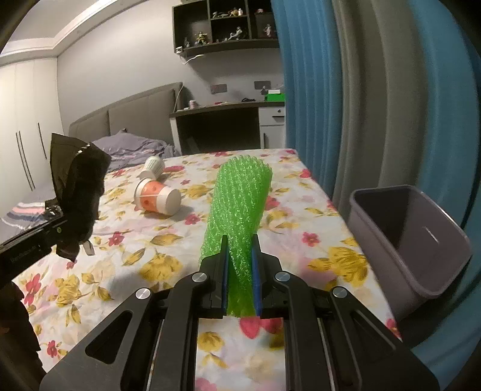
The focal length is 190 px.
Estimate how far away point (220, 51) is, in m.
1.51
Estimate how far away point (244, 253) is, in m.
0.11
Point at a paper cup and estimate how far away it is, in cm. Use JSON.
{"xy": [152, 196], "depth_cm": 32.8}
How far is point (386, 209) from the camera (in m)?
0.31
